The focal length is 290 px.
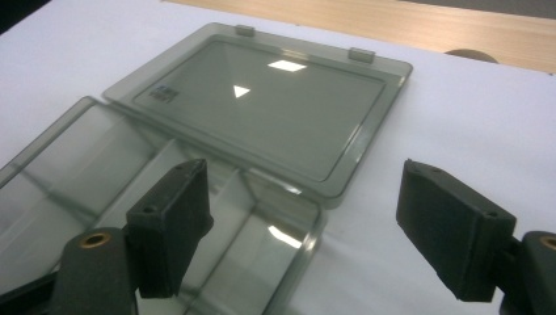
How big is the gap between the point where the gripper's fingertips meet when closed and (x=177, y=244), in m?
0.054

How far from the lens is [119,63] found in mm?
300

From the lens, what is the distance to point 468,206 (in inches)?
2.72

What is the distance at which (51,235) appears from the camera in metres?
0.174

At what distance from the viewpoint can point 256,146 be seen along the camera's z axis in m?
0.207

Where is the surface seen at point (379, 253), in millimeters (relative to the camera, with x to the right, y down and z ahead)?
(56, 52, 155)

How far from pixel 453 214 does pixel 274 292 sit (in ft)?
0.358

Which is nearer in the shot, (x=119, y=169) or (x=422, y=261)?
(x=422, y=261)

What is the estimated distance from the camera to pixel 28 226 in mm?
161

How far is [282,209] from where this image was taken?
0.178 metres

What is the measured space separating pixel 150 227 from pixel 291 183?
12.7 cm

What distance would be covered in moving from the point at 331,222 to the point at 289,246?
0.028 m

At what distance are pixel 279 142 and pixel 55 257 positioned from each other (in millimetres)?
165

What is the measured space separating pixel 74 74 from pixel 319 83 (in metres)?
0.266

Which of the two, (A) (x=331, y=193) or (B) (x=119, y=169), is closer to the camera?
(A) (x=331, y=193)

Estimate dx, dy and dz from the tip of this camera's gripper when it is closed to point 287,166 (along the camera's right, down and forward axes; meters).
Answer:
(-0.002, -0.003, 0.081)

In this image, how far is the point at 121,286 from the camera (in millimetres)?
51

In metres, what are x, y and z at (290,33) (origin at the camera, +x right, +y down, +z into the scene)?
(0.013, -0.121, 0.274)

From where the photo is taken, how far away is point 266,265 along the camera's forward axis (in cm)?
16.1

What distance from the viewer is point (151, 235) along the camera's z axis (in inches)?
2.56

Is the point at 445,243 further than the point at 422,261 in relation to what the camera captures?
No

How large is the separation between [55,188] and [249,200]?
0.373 ft

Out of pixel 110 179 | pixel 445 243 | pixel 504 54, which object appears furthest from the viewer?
pixel 504 54

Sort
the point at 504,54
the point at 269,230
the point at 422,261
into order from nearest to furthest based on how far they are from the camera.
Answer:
the point at 422,261 < the point at 269,230 < the point at 504,54

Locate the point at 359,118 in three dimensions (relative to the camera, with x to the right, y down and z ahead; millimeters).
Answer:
(60, -29, 204)

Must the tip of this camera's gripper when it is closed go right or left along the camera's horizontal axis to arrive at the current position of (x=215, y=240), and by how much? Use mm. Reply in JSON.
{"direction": "left", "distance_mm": 43}

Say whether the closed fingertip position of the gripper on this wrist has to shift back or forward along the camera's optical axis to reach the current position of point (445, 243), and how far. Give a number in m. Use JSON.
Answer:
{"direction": "back", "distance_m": 0.036}
